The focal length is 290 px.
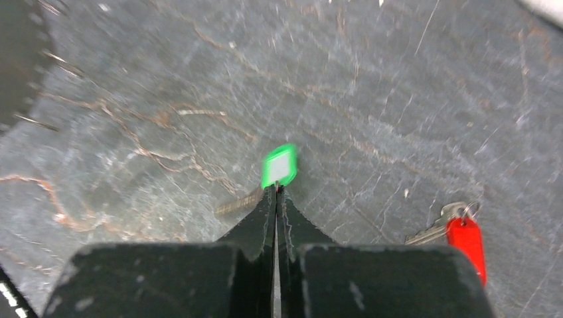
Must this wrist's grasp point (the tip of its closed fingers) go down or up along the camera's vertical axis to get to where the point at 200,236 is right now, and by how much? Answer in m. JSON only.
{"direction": "down", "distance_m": 0.034}

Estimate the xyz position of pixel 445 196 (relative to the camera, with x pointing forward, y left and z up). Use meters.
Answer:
(0.201, -0.116, -0.026)

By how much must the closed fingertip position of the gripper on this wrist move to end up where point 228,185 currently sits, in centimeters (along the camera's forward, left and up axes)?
(4.7, 3.3, -0.1)

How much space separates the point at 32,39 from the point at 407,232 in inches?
12.08

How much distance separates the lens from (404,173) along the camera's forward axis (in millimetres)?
203

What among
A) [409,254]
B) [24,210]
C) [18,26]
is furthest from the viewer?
[18,26]

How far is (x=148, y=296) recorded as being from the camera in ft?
0.097

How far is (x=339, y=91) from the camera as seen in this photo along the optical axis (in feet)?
0.704

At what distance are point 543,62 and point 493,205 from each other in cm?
12.7

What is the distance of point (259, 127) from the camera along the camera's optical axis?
0.206m

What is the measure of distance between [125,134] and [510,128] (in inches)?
11.10

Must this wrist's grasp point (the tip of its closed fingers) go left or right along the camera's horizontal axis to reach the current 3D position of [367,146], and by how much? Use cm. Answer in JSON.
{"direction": "right", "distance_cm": 6.4}

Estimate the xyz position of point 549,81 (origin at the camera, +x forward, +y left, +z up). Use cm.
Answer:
(22.4, -21.2, 6.2)

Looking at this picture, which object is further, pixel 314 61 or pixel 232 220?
pixel 314 61

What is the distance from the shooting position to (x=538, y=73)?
0.738 ft

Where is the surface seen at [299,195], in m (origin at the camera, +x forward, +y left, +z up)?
(0.197, -0.013, -0.024)

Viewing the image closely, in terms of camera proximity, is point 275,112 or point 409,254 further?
point 275,112

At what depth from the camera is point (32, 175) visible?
19.3 cm

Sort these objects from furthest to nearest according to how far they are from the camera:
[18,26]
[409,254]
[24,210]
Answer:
[18,26] → [24,210] → [409,254]

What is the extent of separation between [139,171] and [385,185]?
0.171 m

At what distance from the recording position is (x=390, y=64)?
0.726 feet

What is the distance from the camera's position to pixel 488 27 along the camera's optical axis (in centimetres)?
23.2

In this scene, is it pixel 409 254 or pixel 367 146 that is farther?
pixel 367 146

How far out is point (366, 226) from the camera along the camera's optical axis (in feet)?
0.636

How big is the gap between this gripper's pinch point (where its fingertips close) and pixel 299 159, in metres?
0.057

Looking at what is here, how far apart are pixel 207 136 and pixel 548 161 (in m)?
0.249
